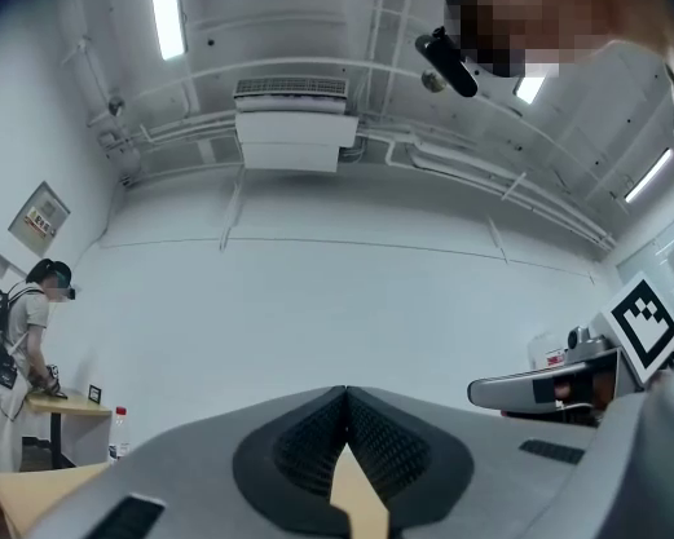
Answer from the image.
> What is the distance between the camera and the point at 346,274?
141.7 centimetres
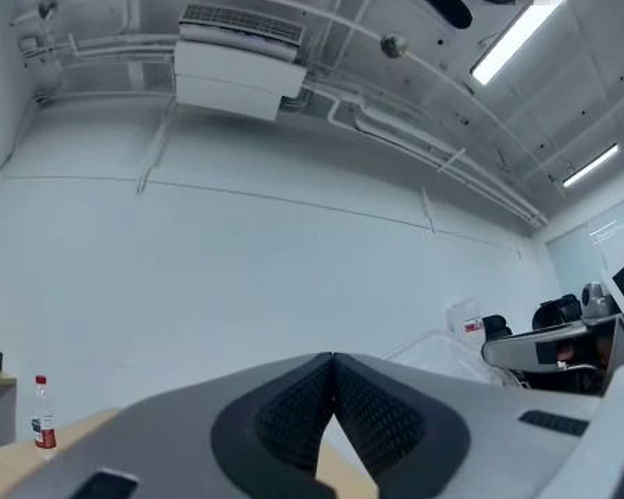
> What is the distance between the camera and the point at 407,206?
212.2 centimetres
